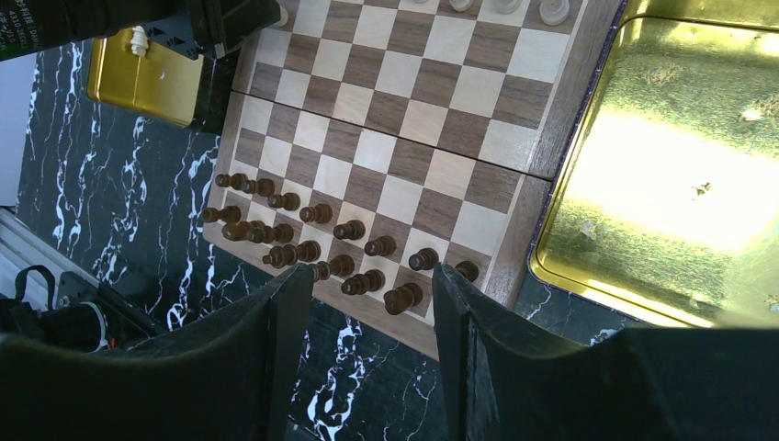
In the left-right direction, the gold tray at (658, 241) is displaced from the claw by 17.3cm right.
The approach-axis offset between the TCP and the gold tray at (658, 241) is 6.3cm.
